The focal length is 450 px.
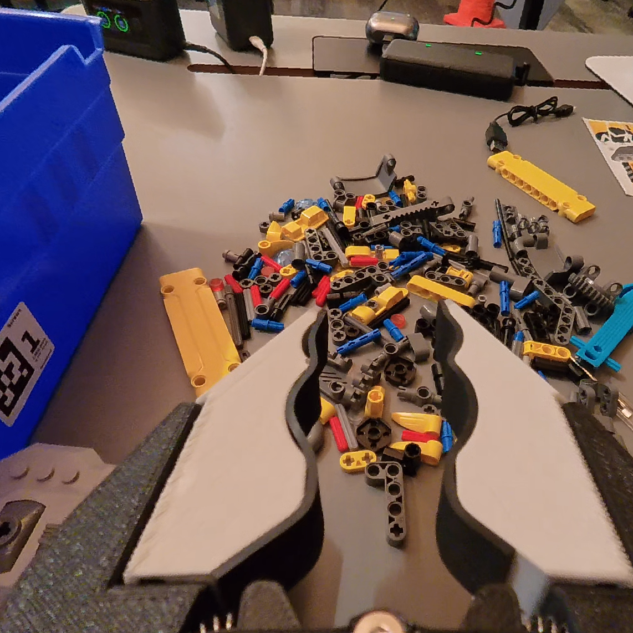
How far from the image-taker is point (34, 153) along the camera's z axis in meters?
0.20

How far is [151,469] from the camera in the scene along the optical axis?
8.2cm

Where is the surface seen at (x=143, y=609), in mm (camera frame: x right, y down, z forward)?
(-22, 39, 60)

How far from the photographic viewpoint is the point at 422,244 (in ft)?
0.89

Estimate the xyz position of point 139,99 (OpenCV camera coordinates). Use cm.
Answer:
(-14.3, -18.0, 42.5)

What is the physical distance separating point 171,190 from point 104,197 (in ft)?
0.27

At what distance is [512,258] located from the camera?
26.9cm

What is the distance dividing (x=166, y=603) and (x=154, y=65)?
20.18 inches

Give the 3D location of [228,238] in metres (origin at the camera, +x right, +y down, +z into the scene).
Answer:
(-0.051, -0.047, 0.294)

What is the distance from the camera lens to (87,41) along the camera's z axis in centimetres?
24.1

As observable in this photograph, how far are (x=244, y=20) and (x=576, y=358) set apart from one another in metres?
0.46

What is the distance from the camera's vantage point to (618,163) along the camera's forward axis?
1.144 ft

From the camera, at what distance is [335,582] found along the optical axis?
0.507ft

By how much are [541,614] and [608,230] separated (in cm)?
30.7

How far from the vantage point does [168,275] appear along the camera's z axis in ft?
0.86

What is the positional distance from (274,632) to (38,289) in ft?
0.63

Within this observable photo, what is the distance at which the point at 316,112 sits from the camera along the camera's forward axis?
0.41 meters
